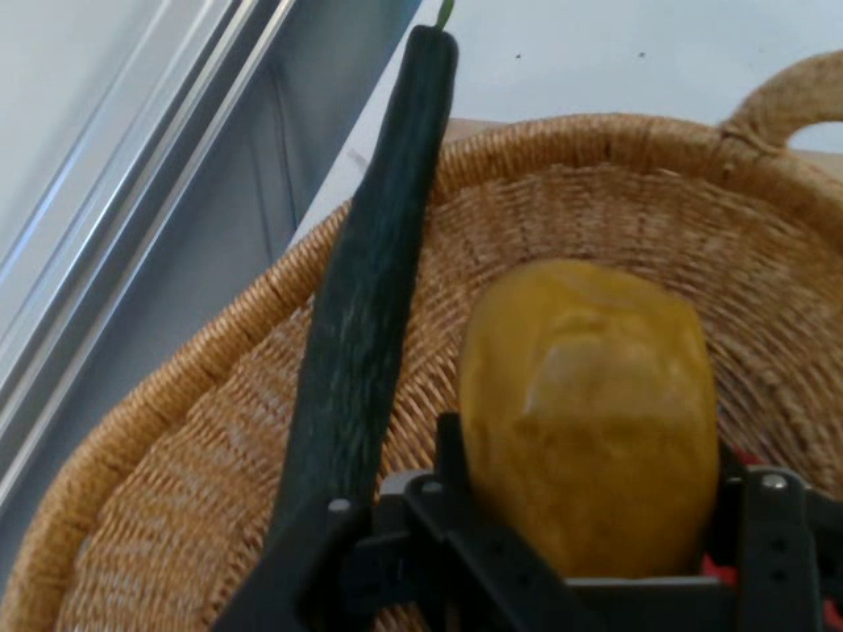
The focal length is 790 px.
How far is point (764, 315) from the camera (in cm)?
29.9
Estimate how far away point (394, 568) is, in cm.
13.1
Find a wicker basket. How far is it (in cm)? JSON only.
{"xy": [145, 533], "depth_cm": 33.2}
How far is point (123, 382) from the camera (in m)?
0.549
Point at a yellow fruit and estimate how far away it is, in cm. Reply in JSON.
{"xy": [589, 404], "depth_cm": 13.4}
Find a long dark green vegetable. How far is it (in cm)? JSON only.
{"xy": [361, 310], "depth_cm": 27.1}
